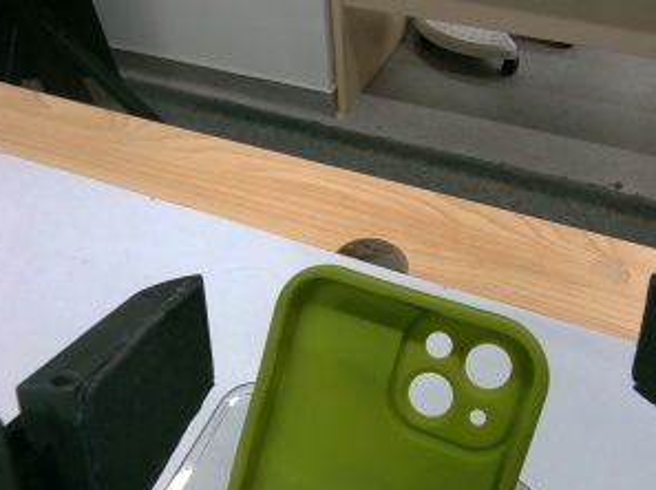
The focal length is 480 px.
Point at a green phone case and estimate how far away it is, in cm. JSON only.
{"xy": [356, 460], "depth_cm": 13.8}
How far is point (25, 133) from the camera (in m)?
0.398
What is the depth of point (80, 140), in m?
0.394
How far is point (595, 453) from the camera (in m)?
0.211
